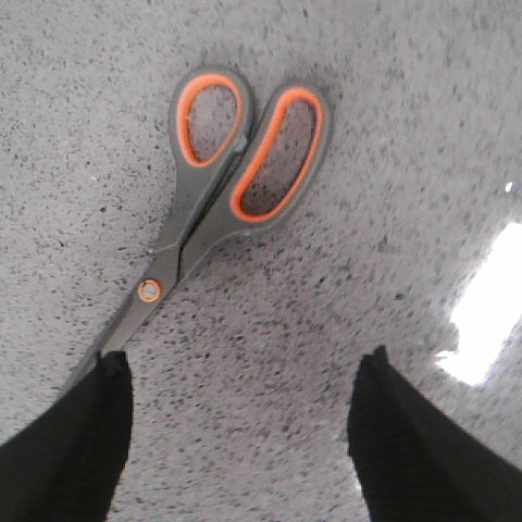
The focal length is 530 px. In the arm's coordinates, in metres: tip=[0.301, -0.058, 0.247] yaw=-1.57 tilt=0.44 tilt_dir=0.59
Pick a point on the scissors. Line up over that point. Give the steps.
Scissors: at (208, 214)
Spot straight below the gripper: (308, 314)
Error right in the picture: about -0.047 m
Error up in the picture: about 0.044 m
Picture right, in the arm's axes = (cos(yaw), sin(yaw)) = (cos(-1.57), sin(-1.57)) = (0.001, -1.000)
Picture up, in the arm's axes = (-sin(yaw), cos(yaw)) = (1.000, 0.001)
Move = error right * picture right + error up * picture up = -0.047 * (0.001, -1.000) + 0.044 * (1.000, 0.001) = (0.044, 0.047) m
New position = tip + move = (0.301, -0.058) + (0.044, 0.047) = (0.345, -0.011) m
Length of the move = sqrt(0.044^2 + 0.047^2) = 0.064 m
Lined up to begin with (within 0.02 m)? 0.064 >= 0.02, so no
